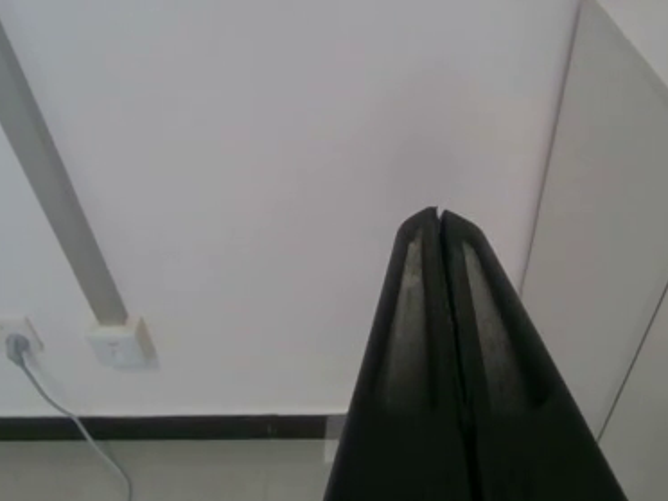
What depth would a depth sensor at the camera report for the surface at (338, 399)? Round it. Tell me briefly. Approximately 40 inches.
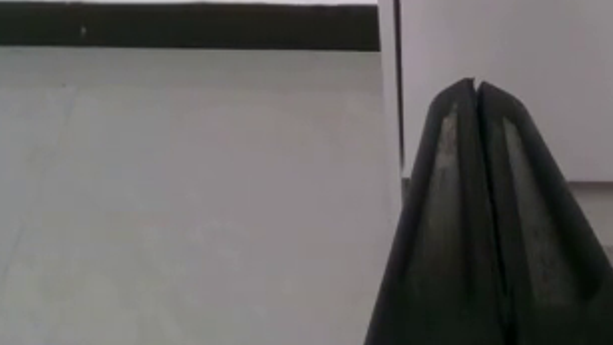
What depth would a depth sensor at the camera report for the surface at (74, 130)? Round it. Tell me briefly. Approximately 32 inches.
